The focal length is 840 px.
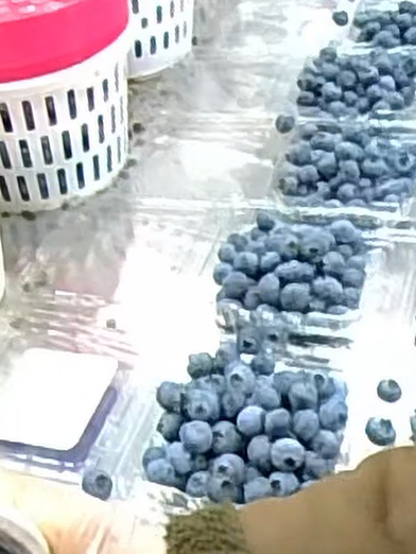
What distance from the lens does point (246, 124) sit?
703 millimetres

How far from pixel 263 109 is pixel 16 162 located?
0.733ft

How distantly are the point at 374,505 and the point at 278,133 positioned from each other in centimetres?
42.7

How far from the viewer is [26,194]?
0.63 meters

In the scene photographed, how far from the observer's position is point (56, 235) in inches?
24.80

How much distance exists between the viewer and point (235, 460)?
42.8 centimetres

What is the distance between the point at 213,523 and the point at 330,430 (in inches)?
5.65

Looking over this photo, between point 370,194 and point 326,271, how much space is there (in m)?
0.09

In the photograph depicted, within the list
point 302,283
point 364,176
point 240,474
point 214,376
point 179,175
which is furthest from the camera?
point 179,175

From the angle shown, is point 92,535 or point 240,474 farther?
point 240,474

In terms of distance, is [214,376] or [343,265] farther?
[343,265]

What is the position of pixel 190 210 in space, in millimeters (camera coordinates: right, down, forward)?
(-13, -50, 625)

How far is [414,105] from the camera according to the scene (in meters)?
0.67

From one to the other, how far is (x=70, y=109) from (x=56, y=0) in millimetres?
109

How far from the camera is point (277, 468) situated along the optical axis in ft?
1.40

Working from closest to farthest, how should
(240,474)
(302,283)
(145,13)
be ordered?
(240,474) → (302,283) → (145,13)

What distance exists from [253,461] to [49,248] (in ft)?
0.87

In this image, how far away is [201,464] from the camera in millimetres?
440

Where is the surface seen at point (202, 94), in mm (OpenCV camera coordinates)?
(-5, -164, 748)

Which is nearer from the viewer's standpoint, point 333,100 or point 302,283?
point 302,283

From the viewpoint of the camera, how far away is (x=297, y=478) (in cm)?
42.4

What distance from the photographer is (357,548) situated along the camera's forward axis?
28.5 cm

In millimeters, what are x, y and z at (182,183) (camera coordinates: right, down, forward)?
(-21, -75, 668)
